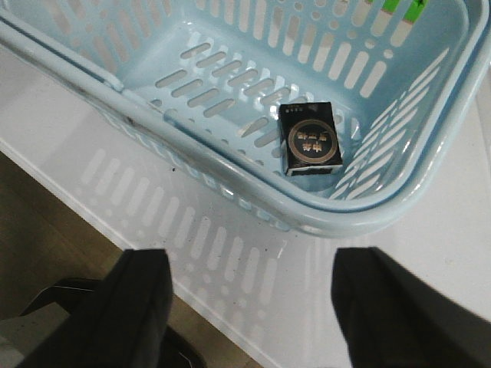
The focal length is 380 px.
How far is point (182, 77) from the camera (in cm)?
43.2
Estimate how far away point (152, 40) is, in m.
0.430
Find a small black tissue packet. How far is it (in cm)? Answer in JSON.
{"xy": [311, 151], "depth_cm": 37.5}
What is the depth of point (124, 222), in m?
0.378
